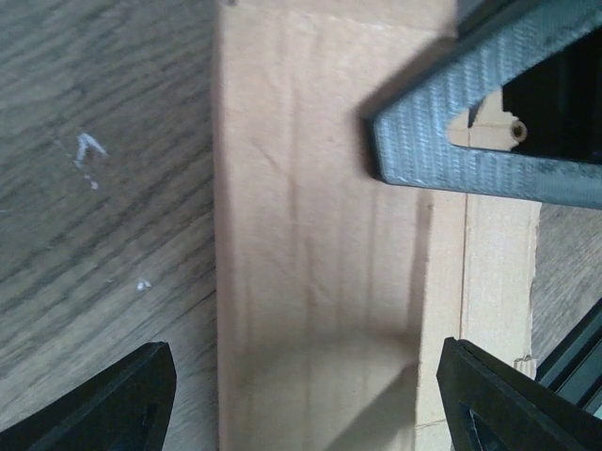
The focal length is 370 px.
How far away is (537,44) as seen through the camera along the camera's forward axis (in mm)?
69

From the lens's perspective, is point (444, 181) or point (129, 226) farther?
point (129, 226)

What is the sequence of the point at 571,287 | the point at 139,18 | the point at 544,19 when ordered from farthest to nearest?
the point at 571,287
the point at 139,18
the point at 544,19

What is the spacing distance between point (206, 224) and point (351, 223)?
104mm

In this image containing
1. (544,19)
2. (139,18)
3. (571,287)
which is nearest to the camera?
(544,19)

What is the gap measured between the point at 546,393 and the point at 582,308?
9.79 inches

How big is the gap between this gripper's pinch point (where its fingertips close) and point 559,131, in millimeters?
92

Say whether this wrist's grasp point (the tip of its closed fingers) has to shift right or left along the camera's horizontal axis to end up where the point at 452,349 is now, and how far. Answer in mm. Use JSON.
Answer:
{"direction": "right", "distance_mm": 35}

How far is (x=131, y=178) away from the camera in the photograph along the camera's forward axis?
15.9 centimetres

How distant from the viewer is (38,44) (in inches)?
5.72

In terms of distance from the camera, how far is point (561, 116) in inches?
3.87

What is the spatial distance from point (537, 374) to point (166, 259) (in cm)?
24.6

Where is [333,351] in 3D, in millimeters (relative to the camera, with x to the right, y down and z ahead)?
(7, 29, 87)

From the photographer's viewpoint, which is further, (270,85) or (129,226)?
(129,226)

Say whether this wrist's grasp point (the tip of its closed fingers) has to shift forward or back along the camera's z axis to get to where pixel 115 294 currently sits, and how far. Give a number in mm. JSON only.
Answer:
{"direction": "forward", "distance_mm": 64}

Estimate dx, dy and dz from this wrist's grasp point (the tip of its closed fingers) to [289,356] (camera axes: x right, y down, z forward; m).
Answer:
(-0.004, -0.006, -0.012)

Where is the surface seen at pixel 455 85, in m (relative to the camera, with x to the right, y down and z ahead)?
(0.029, -0.028, 0.071)

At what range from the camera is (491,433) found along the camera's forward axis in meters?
0.078

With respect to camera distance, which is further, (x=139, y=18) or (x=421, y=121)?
(x=139, y=18)

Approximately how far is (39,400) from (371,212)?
0.161m

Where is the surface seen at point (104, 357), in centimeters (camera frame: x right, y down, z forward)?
(-8.7, 5.6, 15.9)

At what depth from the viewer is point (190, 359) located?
0.171 metres

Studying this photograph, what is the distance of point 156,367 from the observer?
8.5 cm

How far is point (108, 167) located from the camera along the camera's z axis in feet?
0.511

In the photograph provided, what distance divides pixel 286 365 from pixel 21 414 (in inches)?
5.41

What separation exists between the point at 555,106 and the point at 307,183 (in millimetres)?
74

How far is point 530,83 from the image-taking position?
0.103 meters
